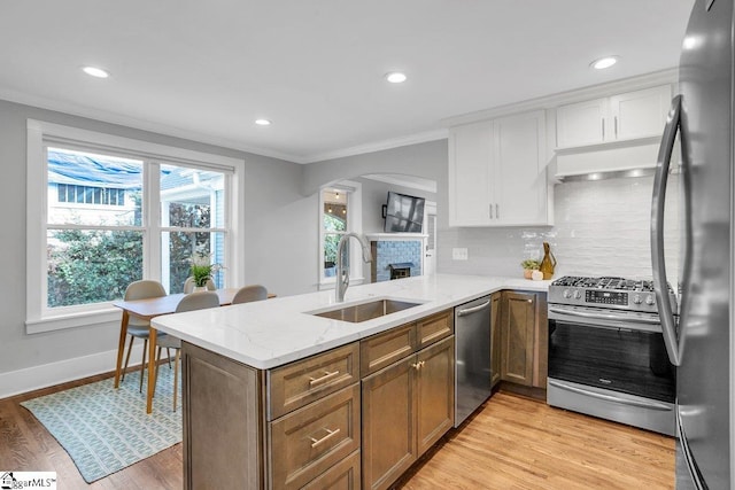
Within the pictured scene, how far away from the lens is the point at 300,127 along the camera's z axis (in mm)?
3965

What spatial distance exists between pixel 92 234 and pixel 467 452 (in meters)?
3.80

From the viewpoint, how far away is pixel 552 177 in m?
3.12

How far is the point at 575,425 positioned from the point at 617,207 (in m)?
1.79

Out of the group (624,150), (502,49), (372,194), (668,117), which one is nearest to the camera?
(668,117)

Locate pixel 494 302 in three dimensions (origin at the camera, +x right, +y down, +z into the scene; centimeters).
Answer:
(99, 45, 291)

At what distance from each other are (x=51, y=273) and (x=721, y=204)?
4.44 m

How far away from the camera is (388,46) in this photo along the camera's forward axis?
229 centimetres

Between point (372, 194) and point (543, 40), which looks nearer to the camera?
point (543, 40)

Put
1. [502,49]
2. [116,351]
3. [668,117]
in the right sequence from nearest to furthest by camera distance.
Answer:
[668,117], [502,49], [116,351]

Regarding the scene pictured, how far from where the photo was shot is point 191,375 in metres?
1.56

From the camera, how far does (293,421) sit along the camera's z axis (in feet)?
4.25

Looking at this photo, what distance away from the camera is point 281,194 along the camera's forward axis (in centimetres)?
519

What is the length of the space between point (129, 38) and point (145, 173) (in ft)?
6.65

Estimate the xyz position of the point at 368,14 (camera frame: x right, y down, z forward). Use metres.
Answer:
(0.00, -1.23, 1.97)

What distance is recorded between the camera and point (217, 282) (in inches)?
183

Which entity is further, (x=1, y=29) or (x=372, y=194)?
(x=372, y=194)

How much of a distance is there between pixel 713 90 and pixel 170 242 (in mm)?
4472

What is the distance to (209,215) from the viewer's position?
4.55 metres

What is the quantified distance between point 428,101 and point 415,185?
442 cm

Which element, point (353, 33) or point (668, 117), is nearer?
point (668, 117)

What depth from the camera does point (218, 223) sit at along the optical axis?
464 cm

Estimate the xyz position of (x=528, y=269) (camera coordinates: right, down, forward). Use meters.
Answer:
(1.47, 0.22, 3.39)
